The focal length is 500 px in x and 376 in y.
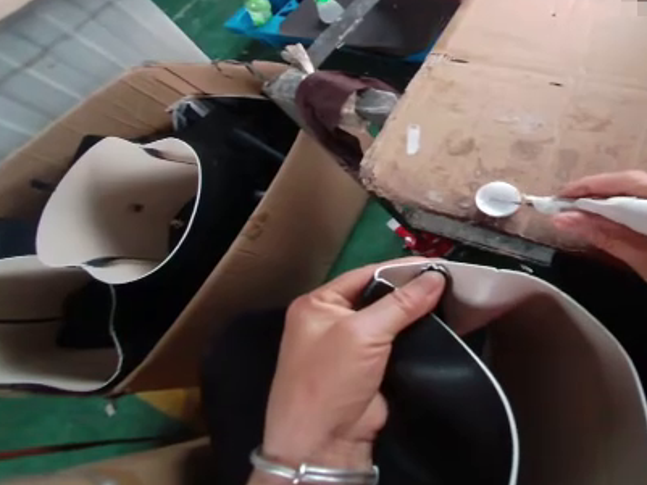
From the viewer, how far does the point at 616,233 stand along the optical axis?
262 millimetres

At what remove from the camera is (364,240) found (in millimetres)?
1114

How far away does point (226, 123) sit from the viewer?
3.483 feet

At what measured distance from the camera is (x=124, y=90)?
41.55 inches

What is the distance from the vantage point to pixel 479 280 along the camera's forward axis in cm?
31.7

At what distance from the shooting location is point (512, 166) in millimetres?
349

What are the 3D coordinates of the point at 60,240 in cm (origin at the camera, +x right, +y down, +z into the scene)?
(-34.2, -1.7, 81.4)

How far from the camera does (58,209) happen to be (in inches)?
33.38

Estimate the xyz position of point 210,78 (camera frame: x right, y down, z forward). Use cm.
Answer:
(-23.1, -41.5, 99.0)

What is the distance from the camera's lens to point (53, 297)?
1022mm

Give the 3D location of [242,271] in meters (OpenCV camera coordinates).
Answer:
(-0.104, 0.046, 0.804)

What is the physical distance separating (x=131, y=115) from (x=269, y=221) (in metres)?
0.536

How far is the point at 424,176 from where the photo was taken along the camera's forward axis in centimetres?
37.5
